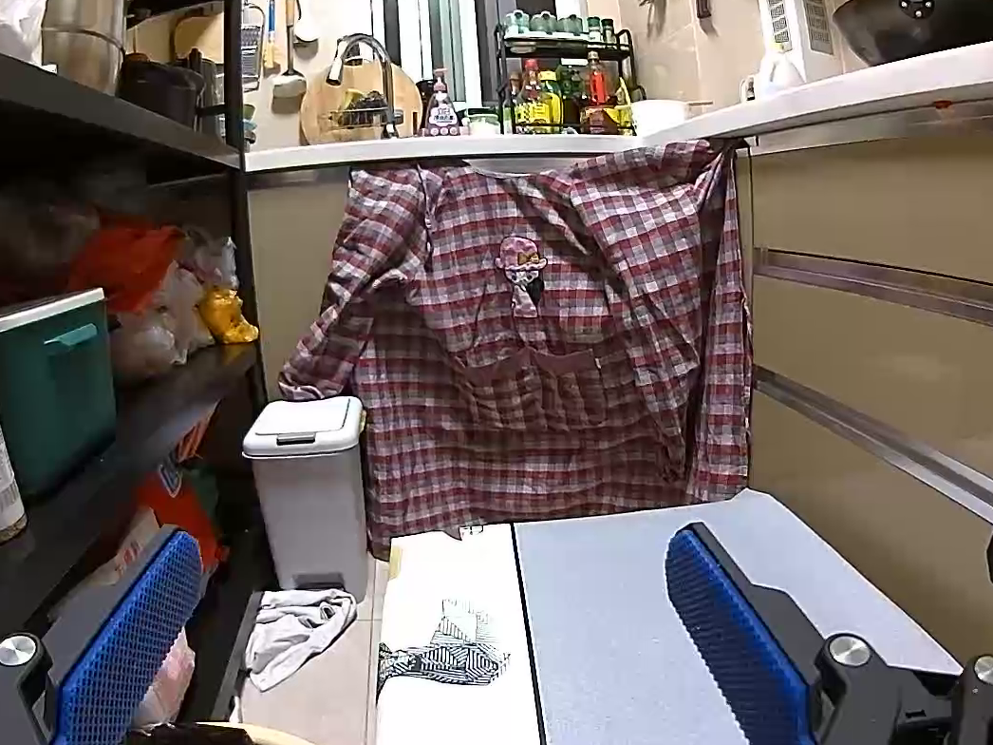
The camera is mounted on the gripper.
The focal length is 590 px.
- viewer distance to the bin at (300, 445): 92.0 cm.
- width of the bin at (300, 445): 18.1 cm.
